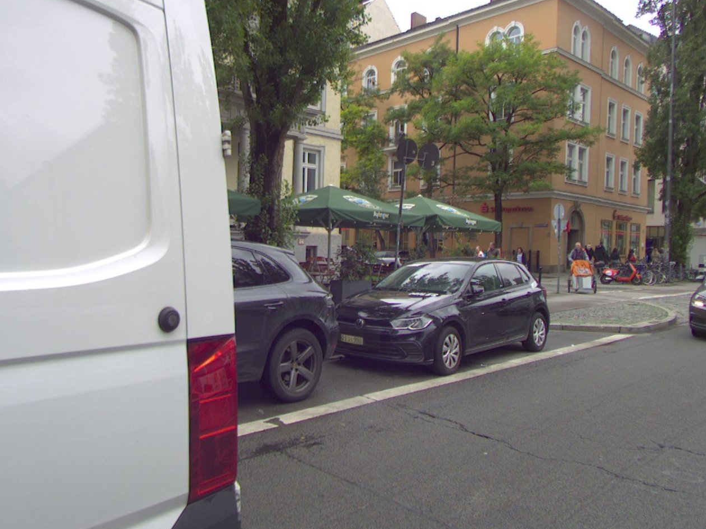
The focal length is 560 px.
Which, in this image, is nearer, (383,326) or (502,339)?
(383,326)

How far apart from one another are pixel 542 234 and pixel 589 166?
21.7 feet

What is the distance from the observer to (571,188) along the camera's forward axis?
37118mm

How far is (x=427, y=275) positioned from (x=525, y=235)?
29207mm

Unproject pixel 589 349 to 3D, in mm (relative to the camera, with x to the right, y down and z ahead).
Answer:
(3605, 1271, 9240)

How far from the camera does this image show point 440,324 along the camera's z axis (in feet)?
22.9

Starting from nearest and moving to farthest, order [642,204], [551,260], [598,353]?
[598,353] < [551,260] < [642,204]

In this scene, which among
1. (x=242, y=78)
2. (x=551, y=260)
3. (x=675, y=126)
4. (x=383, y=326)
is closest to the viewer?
(x=242, y=78)

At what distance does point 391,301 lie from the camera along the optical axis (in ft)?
24.0

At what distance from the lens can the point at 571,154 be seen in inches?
1474

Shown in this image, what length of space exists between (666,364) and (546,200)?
29003 mm

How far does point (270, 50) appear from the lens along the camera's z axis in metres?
1.43

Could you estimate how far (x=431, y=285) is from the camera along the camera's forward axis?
9092 millimetres

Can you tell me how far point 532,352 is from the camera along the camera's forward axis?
881cm

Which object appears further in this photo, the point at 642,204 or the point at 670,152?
the point at 642,204

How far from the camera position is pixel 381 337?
696 cm

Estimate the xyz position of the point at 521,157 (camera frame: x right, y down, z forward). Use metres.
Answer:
(10.53, -6.58, 36.96)

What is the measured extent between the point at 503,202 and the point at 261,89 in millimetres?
34369

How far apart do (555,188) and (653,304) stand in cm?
2048

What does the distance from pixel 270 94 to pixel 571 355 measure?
8163 mm

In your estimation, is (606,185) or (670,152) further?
(606,185)

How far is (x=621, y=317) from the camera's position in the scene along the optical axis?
42.1 feet

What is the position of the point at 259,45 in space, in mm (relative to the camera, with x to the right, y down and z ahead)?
(-239, -537, 1388)
